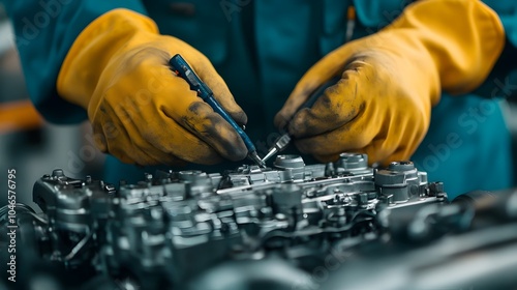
I want to know how far the glove cuff at <99, 52> is from the metal screwdriver at <211, 102>. I need it in cm. Roughly is fine.
17 centimeters
how far is the yellow rubber glove at <148, 94> from the surface at <83, 39> in real life
I need it in cm. Roughly is fine.
14 centimeters
How far back from the lens is the metal screwdriver at <211, 102> in cm? Roughly is fine.
77 centimeters
Please compute the straight-line distance between the surface at <53, 30> and the surface at <332, 113>. I need it in cm. Roughly is fine.
33 centimeters
Which is at less depth: the surface at <332, 113> or the surface at <53, 30>?
the surface at <332, 113>
What depth does the camera see the yellow rubber glove at <148, 94> at in cm? Roughly is fine.
79 centimeters
How far away does the glove cuff at <99, 52> sit from the point where this was shot in cm? Roughly is fine.
87 centimeters
How far off is the surface at <83, 39> from whoever took this picture in cm? Roughly is fine.
89 centimeters
